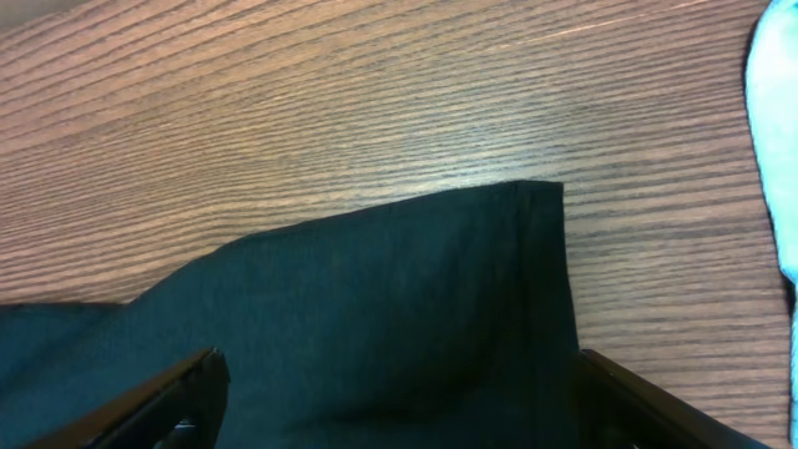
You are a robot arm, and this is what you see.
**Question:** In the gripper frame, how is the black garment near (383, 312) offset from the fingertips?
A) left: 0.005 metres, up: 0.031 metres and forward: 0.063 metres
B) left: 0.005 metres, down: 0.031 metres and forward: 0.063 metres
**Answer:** B

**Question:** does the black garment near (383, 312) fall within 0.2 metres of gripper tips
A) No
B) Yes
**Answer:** B

